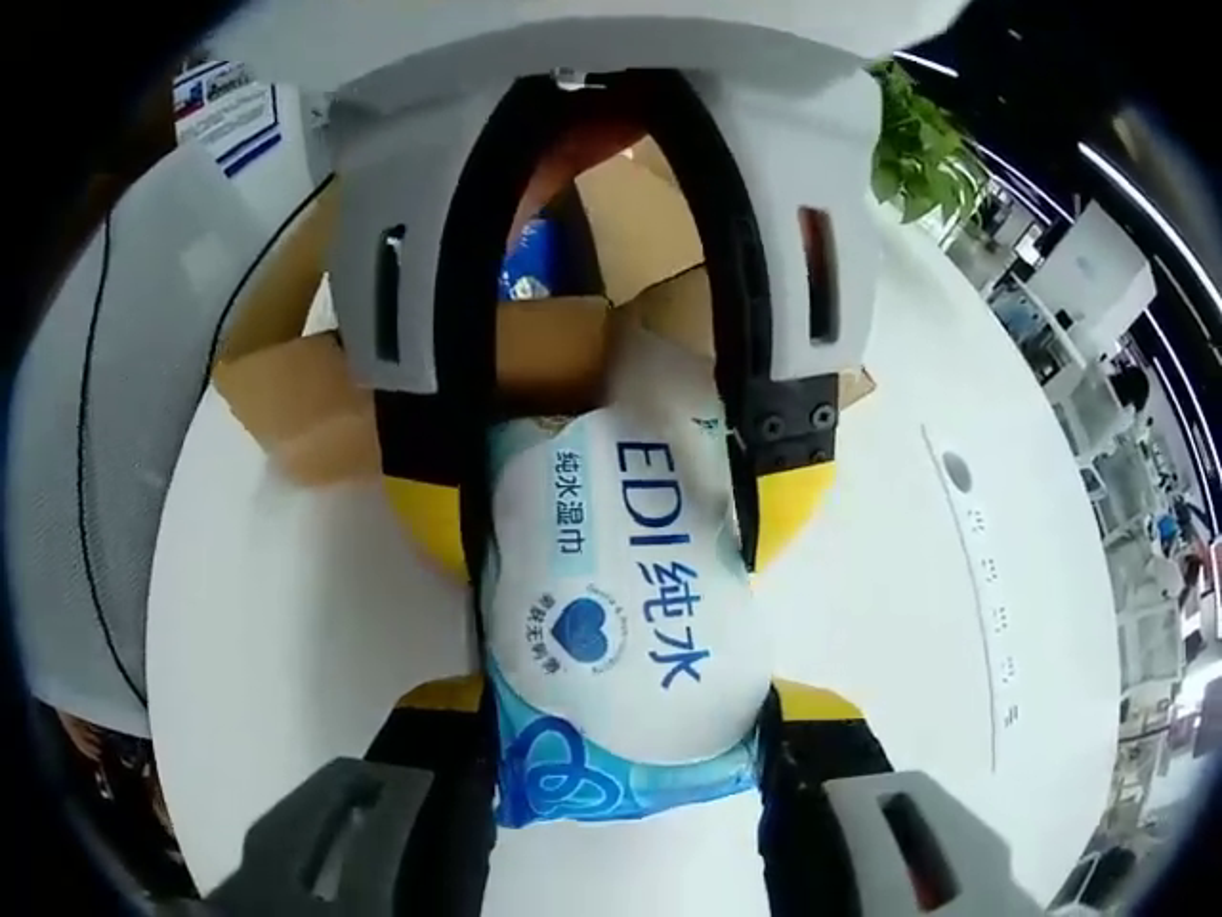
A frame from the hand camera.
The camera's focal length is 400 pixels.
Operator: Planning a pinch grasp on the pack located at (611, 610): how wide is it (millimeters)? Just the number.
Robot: 70
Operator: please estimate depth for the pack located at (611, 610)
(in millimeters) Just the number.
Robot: 95
